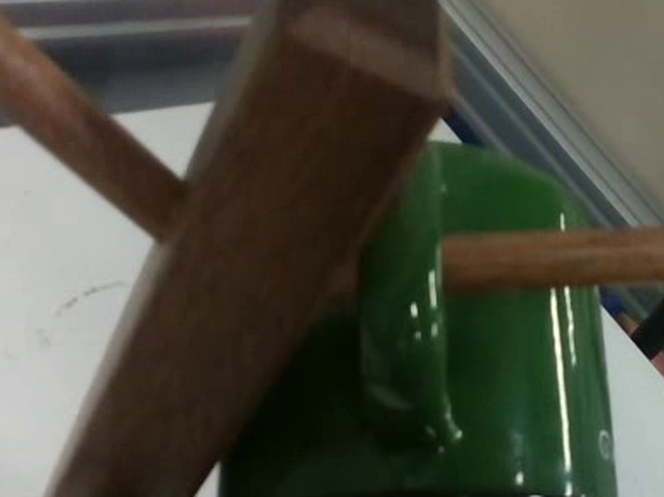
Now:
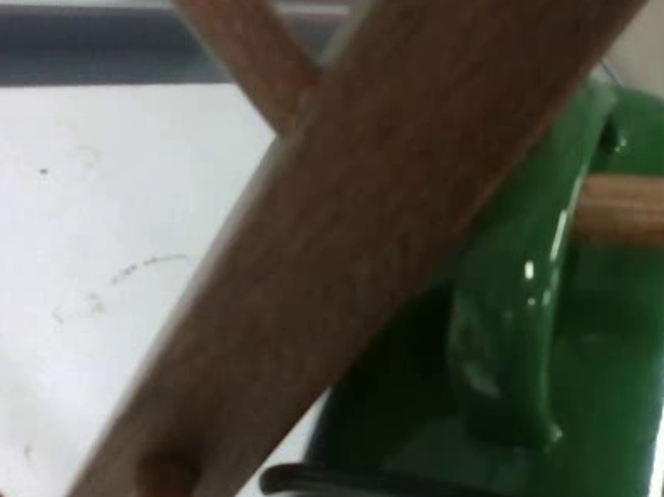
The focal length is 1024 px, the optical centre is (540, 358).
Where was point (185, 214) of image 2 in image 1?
[119, 243]
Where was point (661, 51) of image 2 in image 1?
[567, 37]
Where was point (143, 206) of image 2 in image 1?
[77, 239]
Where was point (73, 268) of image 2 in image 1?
[17, 307]
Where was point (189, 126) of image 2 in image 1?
hidden
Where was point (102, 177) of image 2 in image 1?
[35, 215]
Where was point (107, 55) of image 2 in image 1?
hidden
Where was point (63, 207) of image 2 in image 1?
[1, 249]
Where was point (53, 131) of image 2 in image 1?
out of view
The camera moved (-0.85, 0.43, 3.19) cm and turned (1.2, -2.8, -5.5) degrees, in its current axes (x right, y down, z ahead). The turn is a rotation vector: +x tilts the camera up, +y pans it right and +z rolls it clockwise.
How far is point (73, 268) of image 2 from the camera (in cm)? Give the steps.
Same point in image 1: (17, 307)
Lens distortion: too large to triangulate
Depth ~ 43.2 cm
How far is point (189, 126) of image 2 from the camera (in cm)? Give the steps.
Same point in image 1: hidden, so can't triangulate
Depth ~ 51.9 cm
